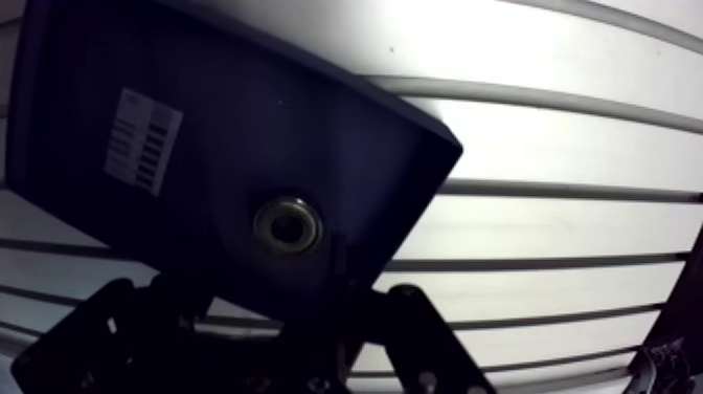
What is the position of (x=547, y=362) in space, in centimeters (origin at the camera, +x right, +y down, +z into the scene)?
(16.0, 12.3, 27.5)

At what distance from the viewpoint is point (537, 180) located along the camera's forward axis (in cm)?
19.8

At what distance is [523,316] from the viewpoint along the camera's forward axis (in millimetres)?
246

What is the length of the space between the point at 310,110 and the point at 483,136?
0.085 meters

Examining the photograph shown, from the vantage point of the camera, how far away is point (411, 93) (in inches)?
7.14

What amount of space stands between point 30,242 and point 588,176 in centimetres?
37.1

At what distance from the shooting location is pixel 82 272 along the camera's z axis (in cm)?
23.3

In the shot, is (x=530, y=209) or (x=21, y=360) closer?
(x=21, y=360)

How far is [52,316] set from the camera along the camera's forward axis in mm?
258

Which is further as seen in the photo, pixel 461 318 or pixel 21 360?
pixel 461 318

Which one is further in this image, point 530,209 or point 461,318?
point 461,318

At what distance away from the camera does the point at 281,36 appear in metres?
0.165

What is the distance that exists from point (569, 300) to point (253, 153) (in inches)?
8.79

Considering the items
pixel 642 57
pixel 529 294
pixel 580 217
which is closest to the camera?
pixel 642 57

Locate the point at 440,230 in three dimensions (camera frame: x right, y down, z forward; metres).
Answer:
(0.050, 0.012, 0.213)

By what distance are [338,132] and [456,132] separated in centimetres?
5.7

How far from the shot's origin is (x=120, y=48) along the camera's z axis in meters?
0.160

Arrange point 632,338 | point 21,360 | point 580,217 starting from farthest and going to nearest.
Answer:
point 632,338
point 580,217
point 21,360

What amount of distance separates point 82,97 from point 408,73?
0.165m

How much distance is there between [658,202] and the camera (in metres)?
0.205

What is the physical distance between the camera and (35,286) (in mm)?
242

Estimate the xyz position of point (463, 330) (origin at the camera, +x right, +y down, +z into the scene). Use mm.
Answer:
(78, 82, 253)

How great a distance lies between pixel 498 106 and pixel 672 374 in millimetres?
2329
